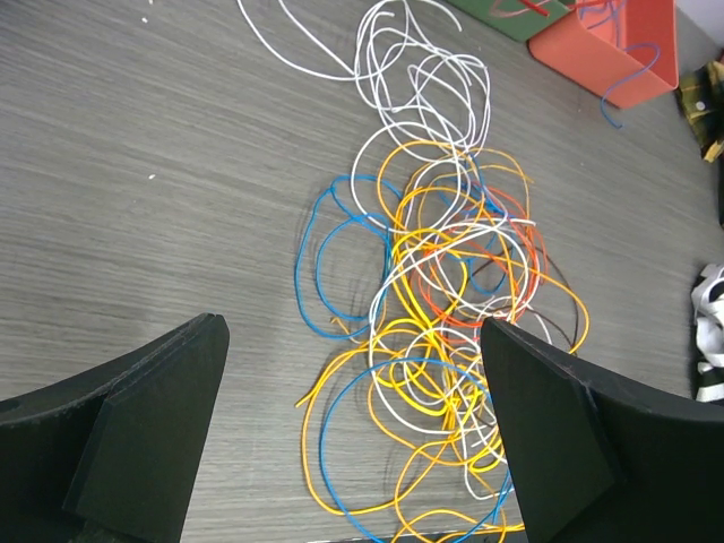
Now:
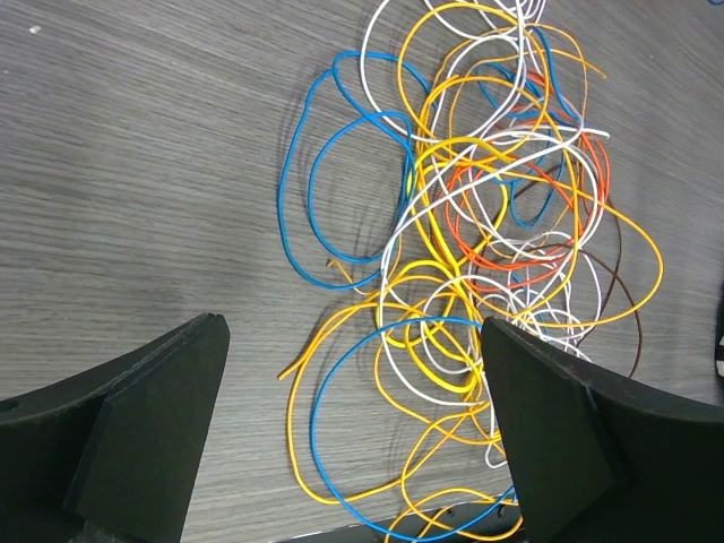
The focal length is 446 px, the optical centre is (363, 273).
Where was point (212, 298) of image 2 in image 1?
[249, 343]
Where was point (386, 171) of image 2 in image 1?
[372, 254]
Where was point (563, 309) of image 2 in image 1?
hidden
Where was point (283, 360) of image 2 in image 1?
[299, 392]
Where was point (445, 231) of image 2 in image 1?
[419, 298]
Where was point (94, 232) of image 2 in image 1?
[175, 296]
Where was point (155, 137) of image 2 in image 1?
[216, 236]
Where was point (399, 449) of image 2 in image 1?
[393, 474]
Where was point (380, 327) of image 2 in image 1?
[371, 367]
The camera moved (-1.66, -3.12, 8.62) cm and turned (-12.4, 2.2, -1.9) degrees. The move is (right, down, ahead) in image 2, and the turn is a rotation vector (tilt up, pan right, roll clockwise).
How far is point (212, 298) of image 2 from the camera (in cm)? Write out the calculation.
In image 1: (249, 343)
Lens distortion: small
With the camera's turn undone = (249, 343) rotated by (12.4, -2.2, 1.9) degrees = (231, 242)
Parallax in y = 242 - 298 = -56 px
Pixels from centre = 242 - 273 = -31 px
Depth = (focal length * move down - pixels from centre * move ahead) / parallax = (446 * (-3.12) - (-31) * 8.62) / (-56) = (-1391.52 - (-267.22)) / (-56) = -1124.3 / (-56) = 20.1 cm
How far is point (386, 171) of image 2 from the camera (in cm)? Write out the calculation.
In image 1: (372, 254)
Lens distortion: small
With the camera's turn undone = (372, 254) rotated by (12.4, -2.2, 1.9) degrees = (357, 155)
Parallax in x = 357 - 386 = -29 px
Pixels from centre = 357 - 363 = -6 px
Depth = (focal length * move right - pixels from centre * move ahead) / parallax = (446 * (-1.66) - (-6) * 8.62) / (-29) = (-740.36 - (-51.72)) / (-29) = -688.64 / (-29) = 23.7 cm
